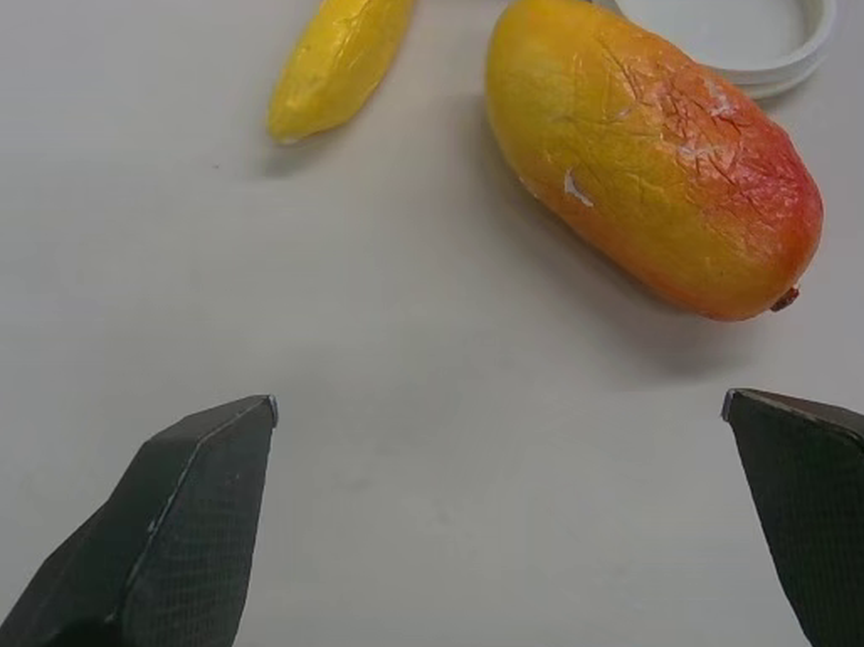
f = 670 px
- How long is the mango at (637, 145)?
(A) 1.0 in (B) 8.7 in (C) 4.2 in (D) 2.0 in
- (C) 4.2 in
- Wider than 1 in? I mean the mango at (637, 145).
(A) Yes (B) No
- (A) Yes
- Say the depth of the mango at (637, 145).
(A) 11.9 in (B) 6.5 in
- (B) 6.5 in
